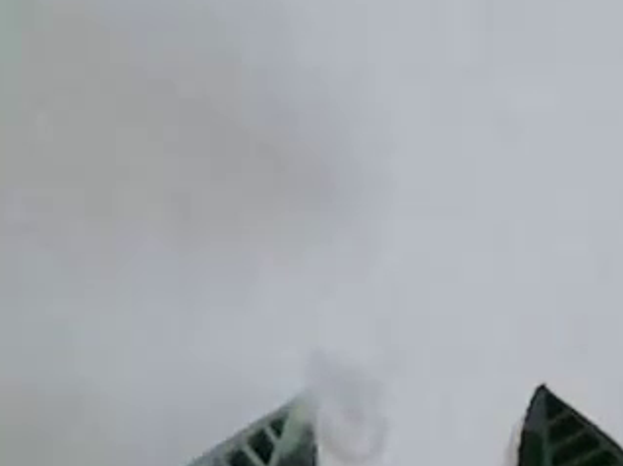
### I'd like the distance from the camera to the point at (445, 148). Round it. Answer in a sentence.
It's roughly 7 inches from the lens.

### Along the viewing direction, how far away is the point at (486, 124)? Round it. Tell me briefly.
Roughly 7 inches from the viewpoint.

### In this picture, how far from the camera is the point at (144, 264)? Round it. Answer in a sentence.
The point at (144, 264) sits about 7 inches away.

